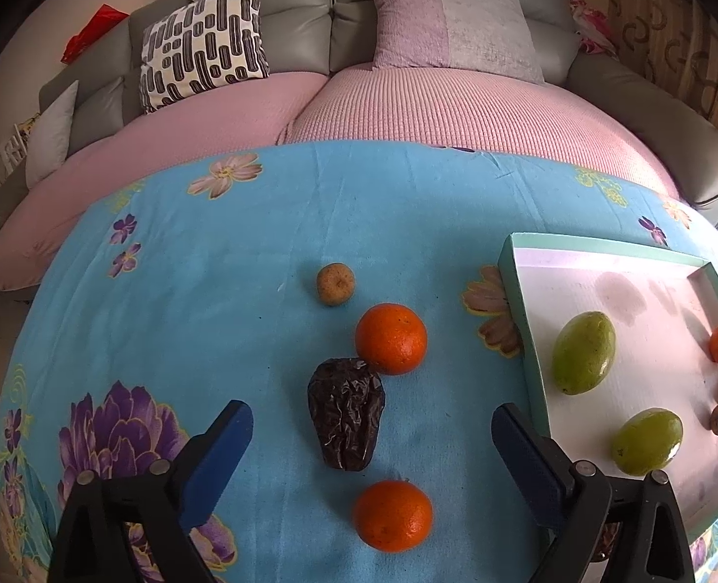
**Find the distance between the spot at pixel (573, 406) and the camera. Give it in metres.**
The depth is 0.136 m.

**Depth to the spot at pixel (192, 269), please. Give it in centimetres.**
Depth: 22.2 cm.

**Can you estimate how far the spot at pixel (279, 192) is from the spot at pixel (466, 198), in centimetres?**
Approximately 16.9 cm.

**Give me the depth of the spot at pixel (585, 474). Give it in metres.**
Approximately 0.054 m.

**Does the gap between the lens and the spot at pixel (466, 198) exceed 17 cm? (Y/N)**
Y

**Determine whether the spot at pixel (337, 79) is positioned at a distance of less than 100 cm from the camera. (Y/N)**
Y

